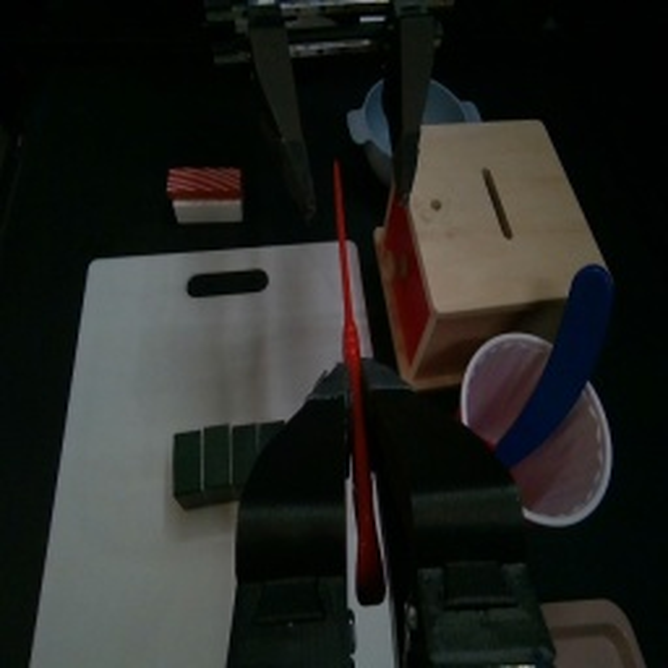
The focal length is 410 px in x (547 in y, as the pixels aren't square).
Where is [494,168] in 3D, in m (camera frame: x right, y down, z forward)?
(0.138, -0.109, 0.356)

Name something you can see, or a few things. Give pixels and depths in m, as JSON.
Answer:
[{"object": "red-and-white toy", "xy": [204, 194], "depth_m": 0.426}]

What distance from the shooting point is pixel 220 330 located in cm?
39.4

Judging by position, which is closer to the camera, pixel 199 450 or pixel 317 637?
pixel 317 637

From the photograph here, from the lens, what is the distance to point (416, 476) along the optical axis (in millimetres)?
79

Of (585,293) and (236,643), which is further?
(585,293)

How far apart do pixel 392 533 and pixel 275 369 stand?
28.6 cm

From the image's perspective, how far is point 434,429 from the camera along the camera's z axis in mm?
93

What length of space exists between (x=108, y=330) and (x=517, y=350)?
14.16 inches

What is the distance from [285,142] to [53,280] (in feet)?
1.055

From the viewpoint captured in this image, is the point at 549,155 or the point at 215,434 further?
the point at 549,155

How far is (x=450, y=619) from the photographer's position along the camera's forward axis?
6.8cm

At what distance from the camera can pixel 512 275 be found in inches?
12.32

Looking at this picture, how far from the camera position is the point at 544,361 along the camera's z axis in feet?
0.970

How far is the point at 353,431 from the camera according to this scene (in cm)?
11.8

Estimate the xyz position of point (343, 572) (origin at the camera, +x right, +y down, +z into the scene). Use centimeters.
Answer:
(0.1, 3.2, 7.3)

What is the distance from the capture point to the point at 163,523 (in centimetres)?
32.3

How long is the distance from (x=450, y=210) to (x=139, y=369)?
293mm
